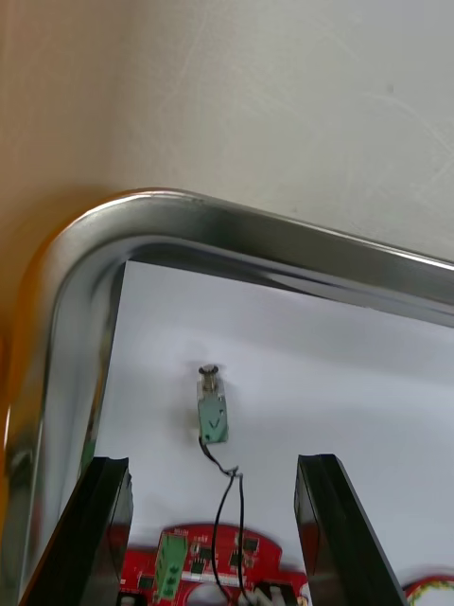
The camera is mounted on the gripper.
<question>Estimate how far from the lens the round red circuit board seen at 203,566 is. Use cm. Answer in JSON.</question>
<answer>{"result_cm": 15.8}</answer>
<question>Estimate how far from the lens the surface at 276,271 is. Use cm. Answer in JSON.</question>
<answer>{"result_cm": 11.6}</answer>
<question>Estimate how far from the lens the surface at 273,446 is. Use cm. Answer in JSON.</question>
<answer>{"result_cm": 14.9}</answer>
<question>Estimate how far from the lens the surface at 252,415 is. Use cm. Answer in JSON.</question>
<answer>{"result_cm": 14.4}</answer>
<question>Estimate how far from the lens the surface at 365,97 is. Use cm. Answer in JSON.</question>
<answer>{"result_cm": 11.7}</answer>
